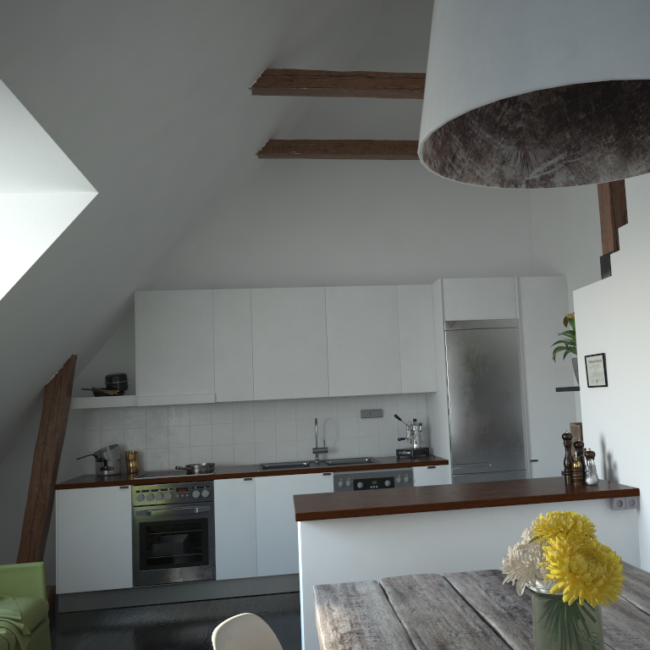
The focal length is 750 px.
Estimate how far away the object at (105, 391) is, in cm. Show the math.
Opposite edges: (90, 389), (119, 393)
Actual size ~ 23.2 cm
Size in the image = sqrt((119 - 90)**2 + (393 - 389)**2) = 29 px
Distance from the camera = focal length * actual size / size in the image = 750 * 23.2 / 29 = 600.0 cm
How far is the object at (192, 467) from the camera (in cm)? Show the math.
Opposite edges: (175, 468), (215, 466)
Actual size ~ 31.9 cm
Size in the image = sqrt((215 - 175)**2 + (468 - 466)**2) = 40 px
Distance from the camera = focal length * actual size / size in the image = 750 * 31.9 / 40 = 598.1 cm
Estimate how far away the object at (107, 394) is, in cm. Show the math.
Opposite edges: (92, 394), (124, 394)
Actual size ~ 25.5 cm
Size in the image = 124 - 92 = 32 px
Distance from the camera = focal length * actual size / size in the image = 750 * 25.5 / 32 = 597.7 cm
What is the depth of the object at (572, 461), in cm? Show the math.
Opposite edges: (570, 433), (572, 484)
Actual size ~ 27.7 cm
Size in the image = sqrt((572 - 570)**2 + (484 - 433)**2) = 51 px
Distance from the camera = focal length * actual size / size in the image = 750 * 27.7 / 51 = 407.4 cm
